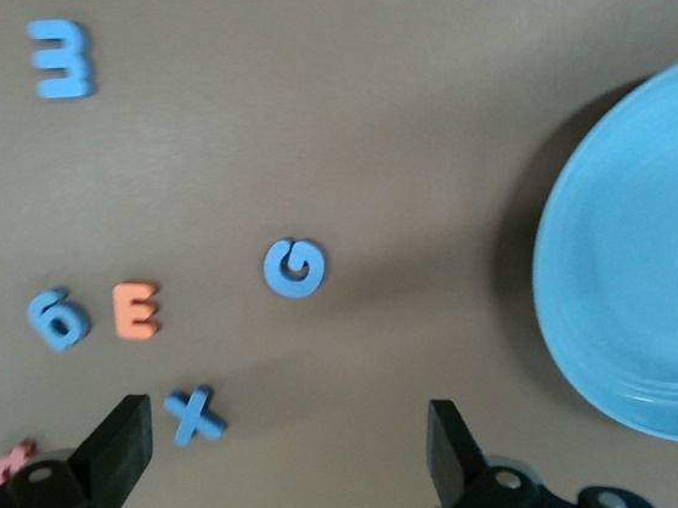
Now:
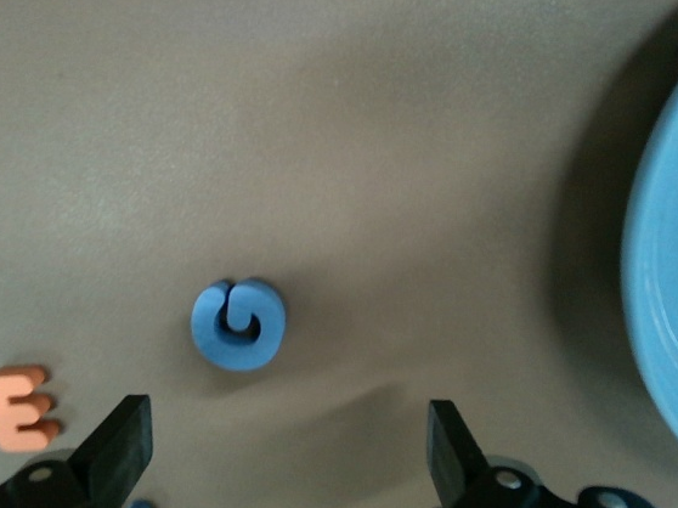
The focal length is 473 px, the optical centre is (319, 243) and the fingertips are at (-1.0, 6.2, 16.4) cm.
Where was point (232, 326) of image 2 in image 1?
[291, 267]
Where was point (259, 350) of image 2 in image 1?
[306, 285]
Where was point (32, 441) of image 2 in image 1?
[140, 332]
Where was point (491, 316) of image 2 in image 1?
[455, 282]
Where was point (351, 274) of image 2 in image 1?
[371, 244]
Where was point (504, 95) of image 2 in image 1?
[477, 145]
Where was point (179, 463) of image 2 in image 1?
[236, 360]
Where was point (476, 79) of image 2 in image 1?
[462, 133]
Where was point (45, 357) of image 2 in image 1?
[158, 276]
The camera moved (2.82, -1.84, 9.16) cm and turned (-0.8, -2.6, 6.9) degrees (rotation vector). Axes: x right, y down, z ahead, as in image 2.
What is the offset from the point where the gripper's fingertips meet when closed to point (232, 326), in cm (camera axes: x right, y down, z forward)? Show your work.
Match in image 1: (291, 267)
Lens distortion: small
Without the rotation = (291, 267) rotated by (0.8, 2.6, -6.9) degrees = (315, 262)
Parallax in x = 315 - 232 = 83 px
Pixels from centre = 315 - 319 = -4 px
Depth = (focal length · move right - pixels from centre · move ahead) / parallax = (473 · 2.82 - (-4) · 9.16) / 83 = (1333.86 - (-36.64)) / 83 = 1370.5 / 83 = 16.5 cm
Right of the camera = (x - centre x) · depth / focal length = (232 - 319) · 16.5 / 473 = -3.0 cm
Down from the camera = (y - centre y) · depth / focal length = (326 - 243) · 16.5 / 473 = 2.9 cm
From the fingertips = (right, down, depth) - fingertips = (-3.0, 2.9, 16.5) - (-1.0, 6.2, 16.4) = (-2.0, -3.3, 0.1) cm
Between the fingers? no
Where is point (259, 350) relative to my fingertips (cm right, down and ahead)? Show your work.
Match in image 1: (306, 285)
Lens distortion: small
Without the rotation = (306, 285) rotated by (0.8, 2.6, -6.9) degrees = (332, 278)
Parallax in x = 332 - 259 = 73 px
Pixels from centre = 332 - 319 = 13 px
Depth = (focal length · move right - pixels from centre · move ahead) / parallax = (473 · 2.82 - 13 · 9.16) / 73 = (1333.86 - 119.08) / 73 = 1214.78 / 73 = 16.6 cm
Right of the camera = (x - centre x) · depth / focal length = (259 - 319) · 16.6 / 473 = -2.1 cm
Down from the camera = (y - centre y) · depth / focal length = (350 - 243) · 16.6 / 473 = 3.8 cm
From the fingertips = (right, down, depth) - fingertips = (-2.1, 3.8, 16.6) - (-1.0, 6.2, 16.4) = (-1.1, -2.4, 0.2) cm
Between the fingers? no
